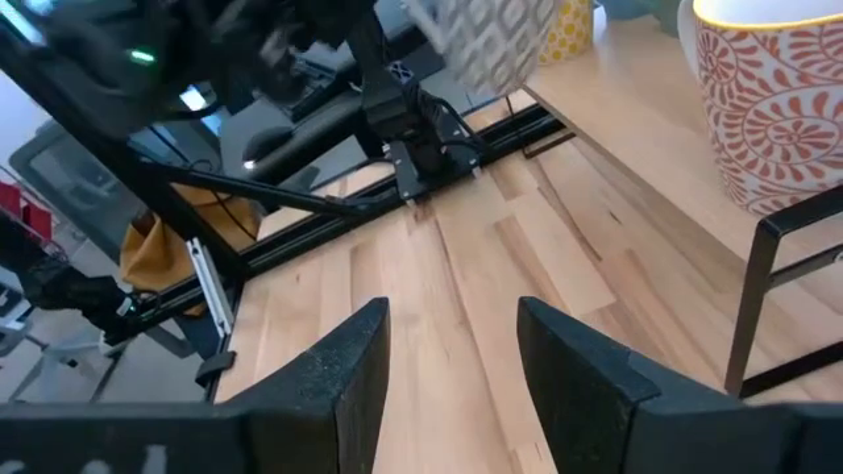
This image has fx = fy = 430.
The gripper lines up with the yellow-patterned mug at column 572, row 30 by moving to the right.
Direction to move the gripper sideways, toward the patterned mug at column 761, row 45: right.
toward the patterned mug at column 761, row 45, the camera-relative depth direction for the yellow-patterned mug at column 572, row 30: closer
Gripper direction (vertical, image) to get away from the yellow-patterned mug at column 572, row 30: down.
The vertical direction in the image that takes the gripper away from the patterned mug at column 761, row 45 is down.
